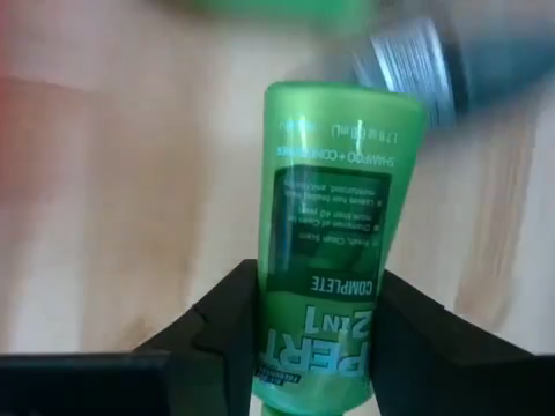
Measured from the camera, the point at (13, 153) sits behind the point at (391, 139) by 7.9 centimetres.
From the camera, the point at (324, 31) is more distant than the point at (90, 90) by 2.7 centimetres.
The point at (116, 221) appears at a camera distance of 16.4 centimetres.
